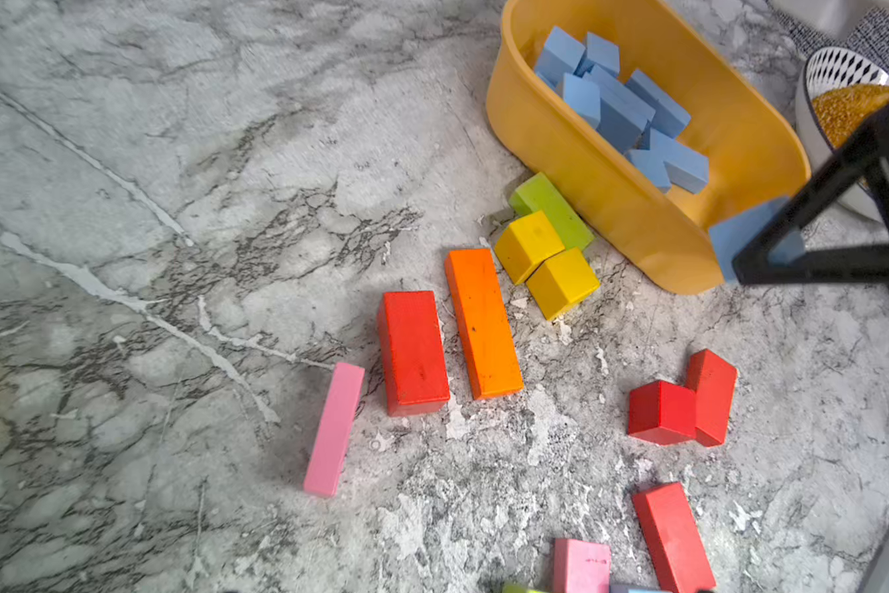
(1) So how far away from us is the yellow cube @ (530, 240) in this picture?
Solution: 27.5 centimetres.
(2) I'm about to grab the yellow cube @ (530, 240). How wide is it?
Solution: 3.8 centimetres.
